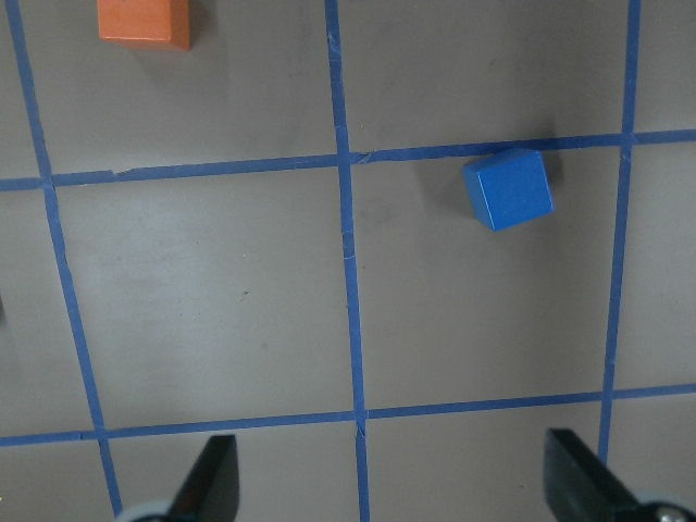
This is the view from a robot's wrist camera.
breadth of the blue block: 5.9 centimeters.
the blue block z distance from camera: 37.7 centimeters.
